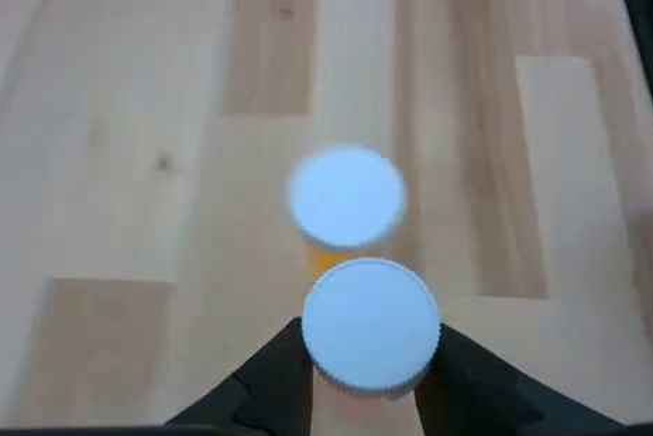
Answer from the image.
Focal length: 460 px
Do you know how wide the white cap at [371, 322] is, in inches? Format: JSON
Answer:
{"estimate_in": 1.0}
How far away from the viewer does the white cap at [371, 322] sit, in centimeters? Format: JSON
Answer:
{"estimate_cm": 8.7}
